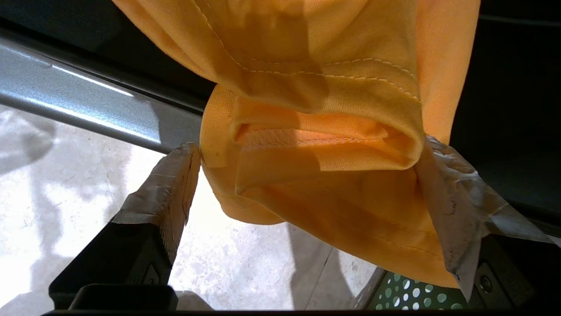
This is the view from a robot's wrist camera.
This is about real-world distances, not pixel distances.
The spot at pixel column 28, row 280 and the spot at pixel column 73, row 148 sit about 23 cm from each other.
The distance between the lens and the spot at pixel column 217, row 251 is 51 cm.
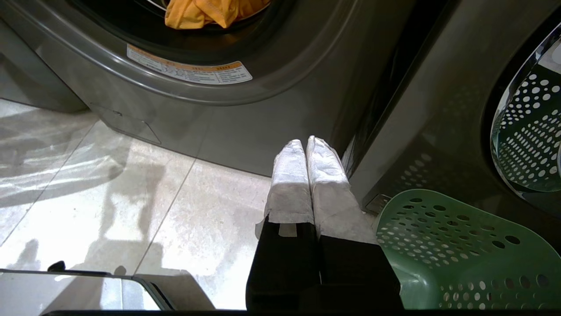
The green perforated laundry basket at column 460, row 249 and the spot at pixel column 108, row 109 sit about 84 cm from each other.
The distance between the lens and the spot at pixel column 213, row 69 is 49 cm.
